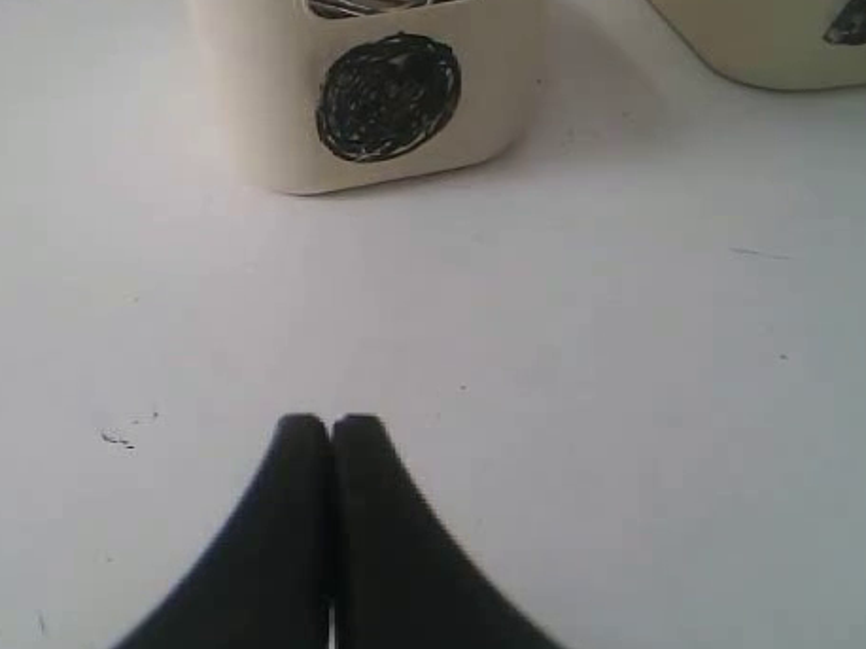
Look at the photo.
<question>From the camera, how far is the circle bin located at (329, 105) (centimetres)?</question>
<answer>40.3 centimetres</answer>
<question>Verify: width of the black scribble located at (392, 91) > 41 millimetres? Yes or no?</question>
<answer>yes</answer>
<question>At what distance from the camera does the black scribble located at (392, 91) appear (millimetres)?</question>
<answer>405 millimetres</answer>
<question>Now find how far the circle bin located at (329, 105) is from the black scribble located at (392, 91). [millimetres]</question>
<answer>28 millimetres</answer>
